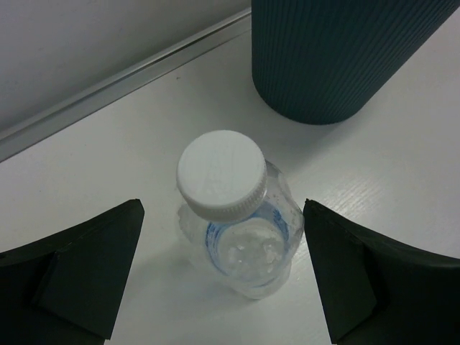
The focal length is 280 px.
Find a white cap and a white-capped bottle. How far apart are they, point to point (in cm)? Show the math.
White cap: pixel (221, 167), depth ~ 10.7 cm
White-capped bottle: pixel (237, 199), depth ~ 10.1 cm
Difference in the image plane ~ 1.3 cm
Depth difference = 10.7 - 10.1 = 0.6 cm
Distance = sqrt(difference in the image plane**2 + depth difference**2) = sqrt(1.3**2 + 0.6**2) = 1.4 cm
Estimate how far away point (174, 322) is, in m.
0.27
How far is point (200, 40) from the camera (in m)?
0.42
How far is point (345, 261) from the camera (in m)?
0.09
